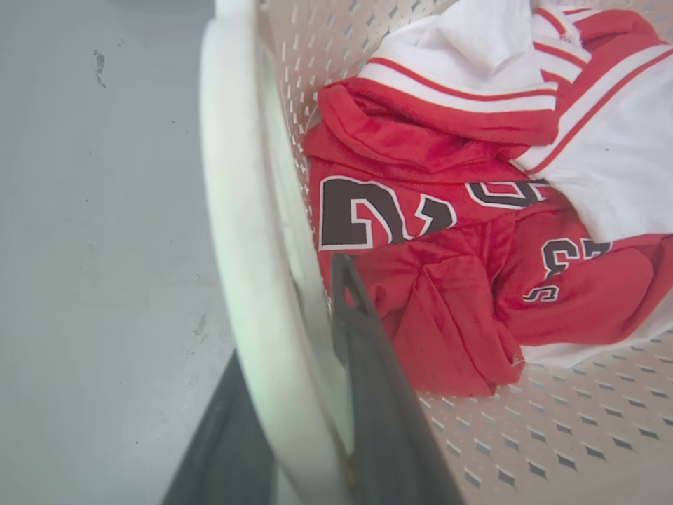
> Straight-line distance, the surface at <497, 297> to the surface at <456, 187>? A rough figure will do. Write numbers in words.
seventy-three millimetres
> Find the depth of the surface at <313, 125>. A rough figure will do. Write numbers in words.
two hundred sixteen millimetres
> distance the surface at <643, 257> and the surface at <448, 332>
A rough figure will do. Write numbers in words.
one hundred thirty-two millimetres
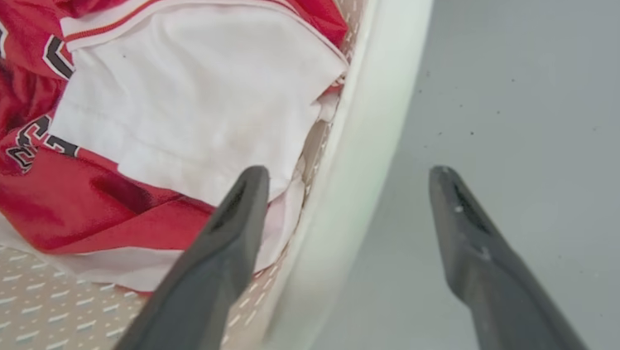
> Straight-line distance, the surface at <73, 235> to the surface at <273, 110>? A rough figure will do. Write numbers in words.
one hundred twenty-two millimetres
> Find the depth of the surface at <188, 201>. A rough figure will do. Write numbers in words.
two hundred twenty-four millimetres
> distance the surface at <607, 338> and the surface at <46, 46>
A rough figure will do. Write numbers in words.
three hundred seventy-three millimetres
